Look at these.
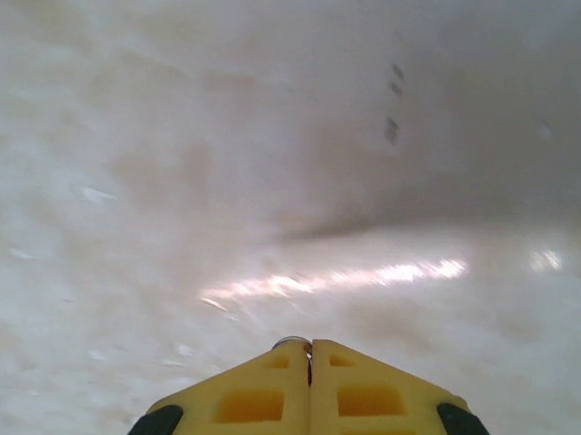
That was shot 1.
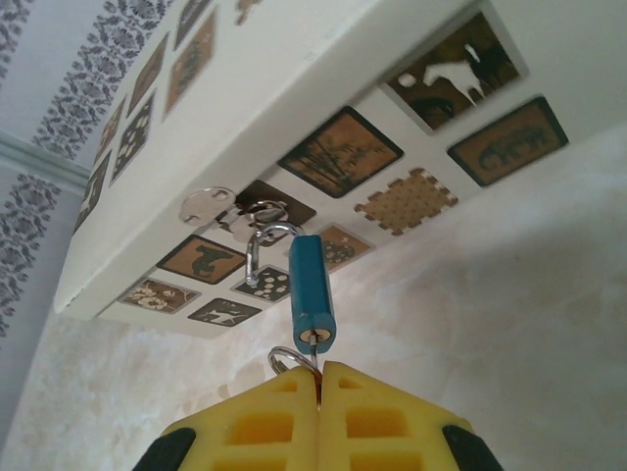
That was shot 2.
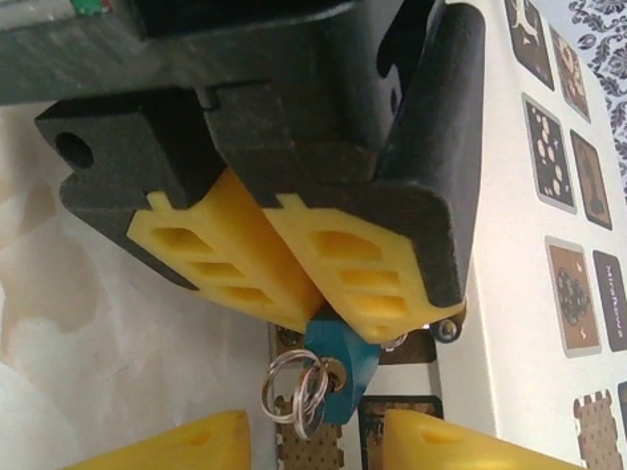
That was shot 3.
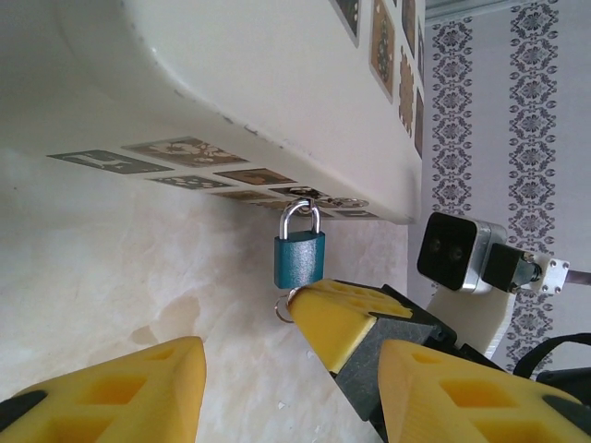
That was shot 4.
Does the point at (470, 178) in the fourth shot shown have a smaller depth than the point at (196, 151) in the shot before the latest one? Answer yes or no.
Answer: No
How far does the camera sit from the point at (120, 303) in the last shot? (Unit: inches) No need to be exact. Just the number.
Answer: 5
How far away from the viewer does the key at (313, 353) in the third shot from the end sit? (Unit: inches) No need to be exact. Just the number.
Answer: 4
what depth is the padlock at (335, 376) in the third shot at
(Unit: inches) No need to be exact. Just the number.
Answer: 4
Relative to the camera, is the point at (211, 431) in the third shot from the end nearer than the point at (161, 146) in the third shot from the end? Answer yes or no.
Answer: Yes
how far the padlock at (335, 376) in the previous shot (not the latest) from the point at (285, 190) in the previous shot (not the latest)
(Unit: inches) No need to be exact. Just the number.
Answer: 2
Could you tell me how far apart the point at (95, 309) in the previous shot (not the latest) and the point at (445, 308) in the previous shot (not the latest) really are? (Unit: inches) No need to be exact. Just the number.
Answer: 4
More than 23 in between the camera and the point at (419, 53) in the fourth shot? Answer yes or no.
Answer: No
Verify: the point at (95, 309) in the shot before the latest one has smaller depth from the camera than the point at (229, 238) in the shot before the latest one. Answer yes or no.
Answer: No
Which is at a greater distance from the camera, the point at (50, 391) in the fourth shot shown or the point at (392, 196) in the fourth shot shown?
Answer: point at (392, 196) in the fourth shot shown
